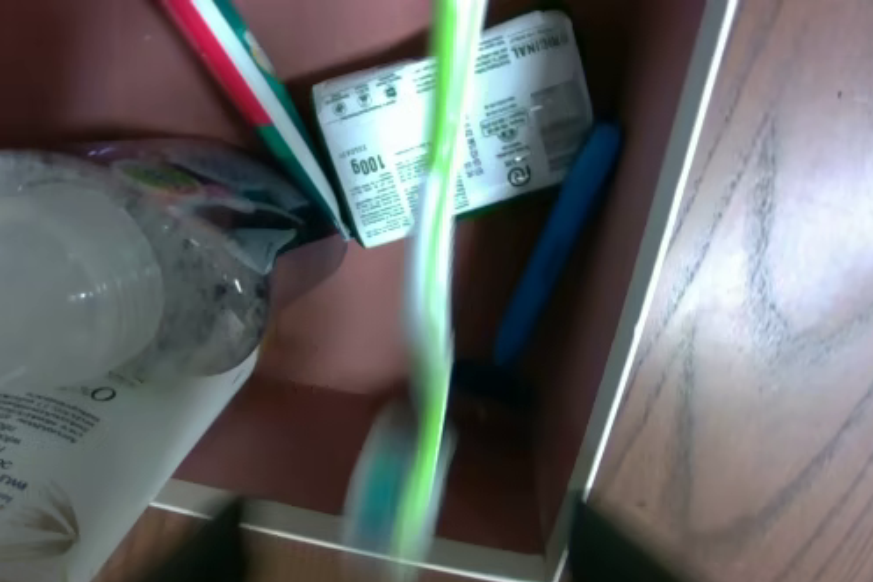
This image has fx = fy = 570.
1. In the end effector's frame, what is the left/right and up/down move toward the container at (64, 69), in m?
0.119 m to the left, 0.063 m up
2. how far forward must the claw go to be level with the container at (64, 69)
Measure in m.
0.152 m
